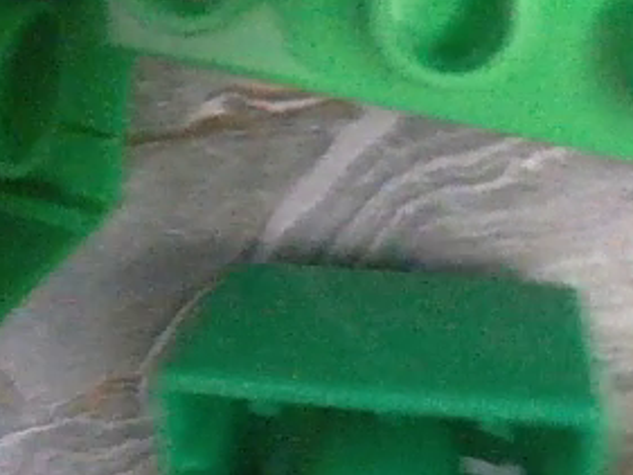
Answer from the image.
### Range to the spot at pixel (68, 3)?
6.4 cm

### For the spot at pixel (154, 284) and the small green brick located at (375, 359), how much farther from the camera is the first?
2.1 cm

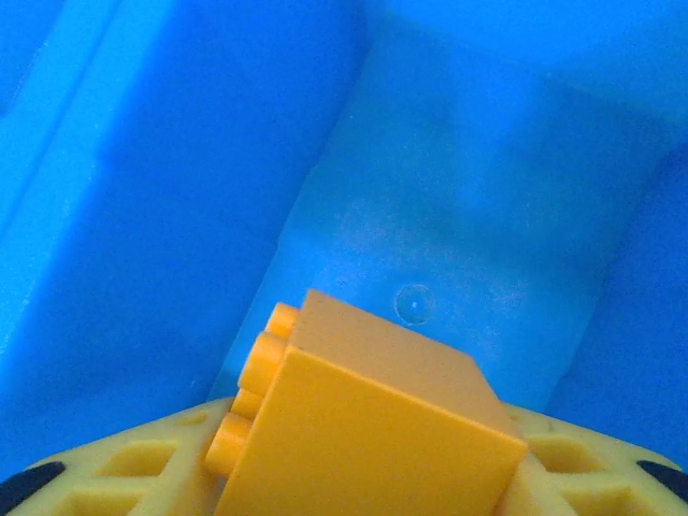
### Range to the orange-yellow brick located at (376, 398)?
6.3 cm

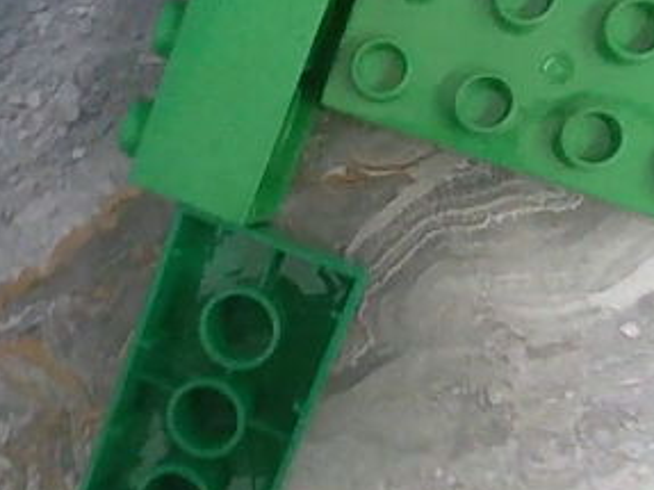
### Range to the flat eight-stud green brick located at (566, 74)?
13.8 cm

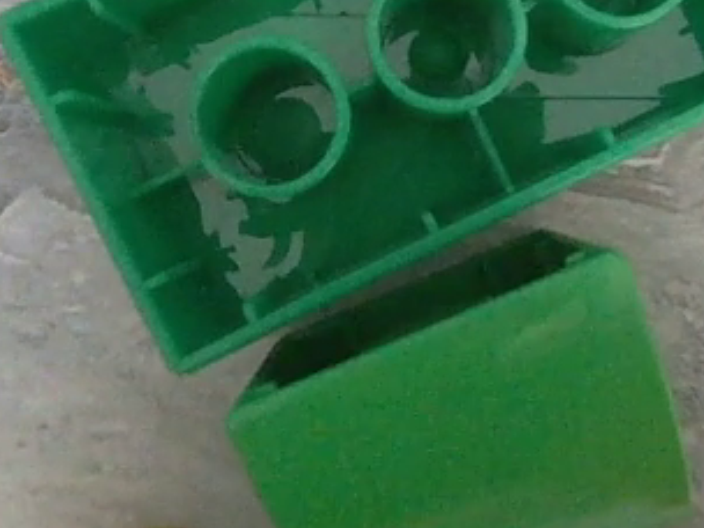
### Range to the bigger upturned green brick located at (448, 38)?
9.3 cm

